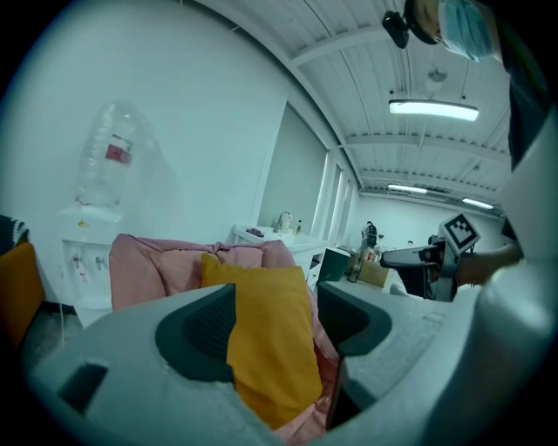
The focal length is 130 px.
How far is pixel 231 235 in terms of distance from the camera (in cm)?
112.5

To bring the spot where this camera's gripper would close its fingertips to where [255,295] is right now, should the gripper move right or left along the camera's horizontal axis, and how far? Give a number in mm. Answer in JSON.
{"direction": "left", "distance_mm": 72}

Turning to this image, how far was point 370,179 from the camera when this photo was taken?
357.2cm

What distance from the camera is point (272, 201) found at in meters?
1.604

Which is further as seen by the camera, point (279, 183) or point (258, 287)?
point (279, 183)

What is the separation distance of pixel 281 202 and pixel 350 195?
3.132 m

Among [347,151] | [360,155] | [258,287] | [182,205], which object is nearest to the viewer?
[258,287]

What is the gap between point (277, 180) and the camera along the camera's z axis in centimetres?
161.2

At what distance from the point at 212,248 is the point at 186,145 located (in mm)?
786

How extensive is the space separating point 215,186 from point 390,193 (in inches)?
206.87

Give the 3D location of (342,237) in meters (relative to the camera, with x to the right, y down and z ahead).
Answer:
(1.997, 0.572, 3.920)

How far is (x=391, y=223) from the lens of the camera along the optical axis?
375.3cm

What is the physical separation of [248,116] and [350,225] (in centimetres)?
448.0

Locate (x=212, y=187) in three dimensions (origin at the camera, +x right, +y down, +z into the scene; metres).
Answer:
(-0.510, -0.242, 0.924)

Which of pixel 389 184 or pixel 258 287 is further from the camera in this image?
pixel 389 184

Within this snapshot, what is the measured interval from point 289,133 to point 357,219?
4.103 m

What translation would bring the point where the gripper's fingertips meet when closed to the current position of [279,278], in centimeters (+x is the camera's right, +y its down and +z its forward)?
(-0.8, 14.1, 30.1)

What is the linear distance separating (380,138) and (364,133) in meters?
0.346

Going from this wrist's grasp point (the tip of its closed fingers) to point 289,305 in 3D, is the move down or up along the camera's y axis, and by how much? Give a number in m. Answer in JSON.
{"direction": "down", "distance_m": 0.208}

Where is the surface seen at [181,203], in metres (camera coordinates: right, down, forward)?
(-0.670, -0.110, 0.780)

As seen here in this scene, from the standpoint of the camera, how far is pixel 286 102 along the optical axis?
1372mm

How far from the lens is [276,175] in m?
1.581

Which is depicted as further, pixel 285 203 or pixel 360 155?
pixel 360 155

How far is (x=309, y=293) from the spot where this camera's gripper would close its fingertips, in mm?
489

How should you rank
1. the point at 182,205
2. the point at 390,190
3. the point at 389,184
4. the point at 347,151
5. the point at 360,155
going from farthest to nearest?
1. the point at 390,190
2. the point at 389,184
3. the point at 360,155
4. the point at 347,151
5. the point at 182,205

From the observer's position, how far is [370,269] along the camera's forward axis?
2339 millimetres

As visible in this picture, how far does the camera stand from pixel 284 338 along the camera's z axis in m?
0.276
